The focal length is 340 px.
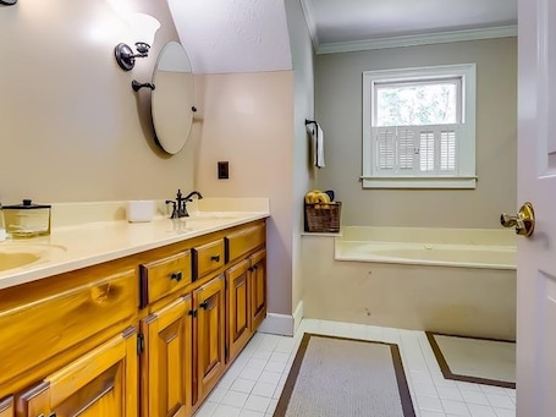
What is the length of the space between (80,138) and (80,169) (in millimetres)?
124

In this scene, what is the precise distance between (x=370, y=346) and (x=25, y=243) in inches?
74.7

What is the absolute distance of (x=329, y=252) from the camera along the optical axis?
2.55 meters

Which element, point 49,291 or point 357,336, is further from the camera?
point 357,336

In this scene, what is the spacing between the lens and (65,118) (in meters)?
1.31

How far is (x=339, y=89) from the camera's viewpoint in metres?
3.34

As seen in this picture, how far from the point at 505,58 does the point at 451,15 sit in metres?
0.67

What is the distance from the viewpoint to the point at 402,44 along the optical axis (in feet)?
10.4

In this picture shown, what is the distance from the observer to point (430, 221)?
322 centimetres

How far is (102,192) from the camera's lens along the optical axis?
152 centimetres

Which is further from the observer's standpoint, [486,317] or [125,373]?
[486,317]

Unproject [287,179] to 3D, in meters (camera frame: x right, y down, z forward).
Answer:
(0.06, -0.20, 2.24)

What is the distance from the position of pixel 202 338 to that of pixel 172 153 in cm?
109

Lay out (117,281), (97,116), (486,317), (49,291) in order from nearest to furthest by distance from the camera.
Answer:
(49,291) → (117,281) → (97,116) → (486,317)

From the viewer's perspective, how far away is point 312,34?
119 inches

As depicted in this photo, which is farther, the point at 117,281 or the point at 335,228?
the point at 335,228

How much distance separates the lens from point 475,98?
3.07 m

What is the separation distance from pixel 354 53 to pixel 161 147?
2.29 metres

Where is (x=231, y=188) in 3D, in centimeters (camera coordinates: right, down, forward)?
(-32, -14, 232)

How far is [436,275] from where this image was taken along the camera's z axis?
237 centimetres

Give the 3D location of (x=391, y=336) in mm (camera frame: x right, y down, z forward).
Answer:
(747, 841, 2305)

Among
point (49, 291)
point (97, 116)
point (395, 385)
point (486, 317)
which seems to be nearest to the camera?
point (49, 291)

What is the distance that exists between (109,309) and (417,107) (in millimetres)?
3199
